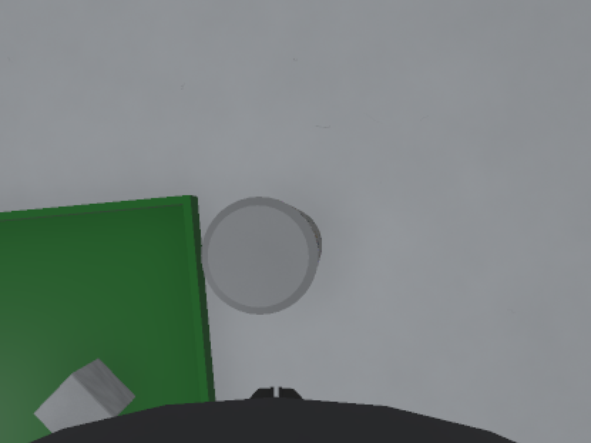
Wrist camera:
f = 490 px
- gripper-frame in-plane fingertip move to the cube: left by 126 millimeters, down by 125 millimeters
- the tray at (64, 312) lateral side vs the fingertips: left
- the point at (412, 251) left/right of gripper: right
- jaw tips to the cube forward along the gripper's pointing direction: 193 millimeters
